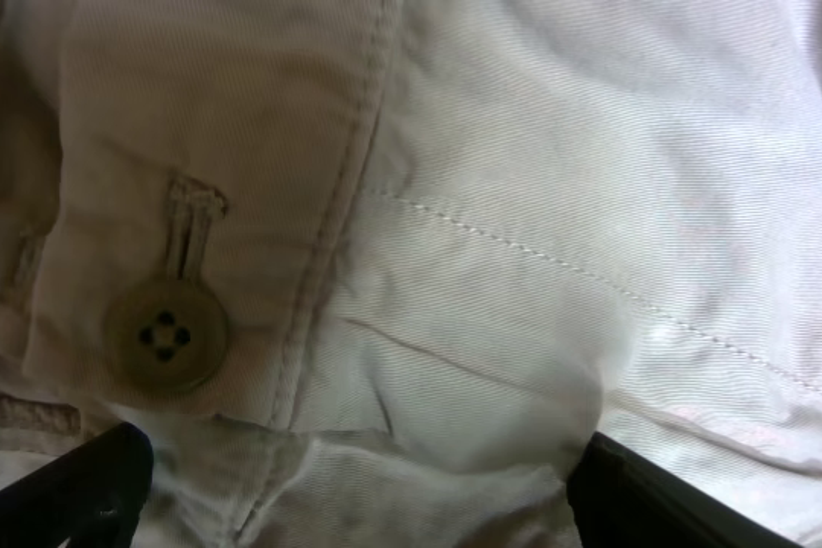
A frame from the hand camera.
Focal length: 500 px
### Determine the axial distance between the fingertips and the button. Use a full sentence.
The gripper's remaining advance to be level with the button is 0.009 m.

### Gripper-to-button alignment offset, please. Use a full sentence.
The horizontal and vertical correction to target the button is 0.036 m left and 0.023 m up.

